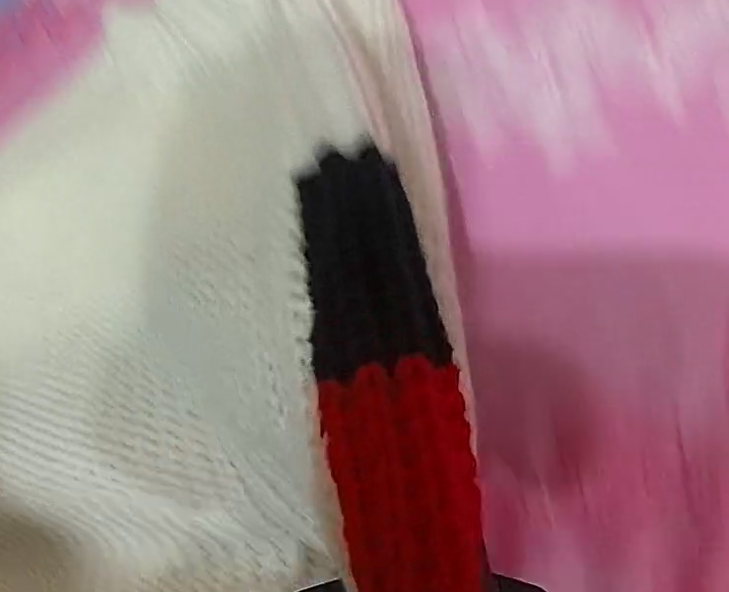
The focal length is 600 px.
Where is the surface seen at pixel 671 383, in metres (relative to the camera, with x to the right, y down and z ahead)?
(0.069, 0.018, 0.123)

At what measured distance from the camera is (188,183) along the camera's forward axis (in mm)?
192

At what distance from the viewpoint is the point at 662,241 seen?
0.134m

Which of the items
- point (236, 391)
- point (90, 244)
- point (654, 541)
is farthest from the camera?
point (90, 244)

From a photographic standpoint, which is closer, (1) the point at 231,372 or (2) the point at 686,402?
(2) the point at 686,402

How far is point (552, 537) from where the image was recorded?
12.2cm

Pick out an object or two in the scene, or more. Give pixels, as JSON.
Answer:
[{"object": "black-and-red knitted band", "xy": [393, 418]}]

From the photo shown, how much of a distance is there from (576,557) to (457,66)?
0.468ft

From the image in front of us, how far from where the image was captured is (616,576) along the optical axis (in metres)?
0.113

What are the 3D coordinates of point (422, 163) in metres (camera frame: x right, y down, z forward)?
(0.016, -0.037, 0.166)

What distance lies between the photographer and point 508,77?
0.167m

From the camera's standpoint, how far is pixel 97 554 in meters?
0.153

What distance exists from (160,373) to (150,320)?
1.9cm

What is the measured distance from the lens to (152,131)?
212 mm

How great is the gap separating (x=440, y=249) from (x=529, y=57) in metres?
0.069

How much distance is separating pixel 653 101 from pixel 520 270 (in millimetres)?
63

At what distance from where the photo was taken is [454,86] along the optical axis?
0.173 meters
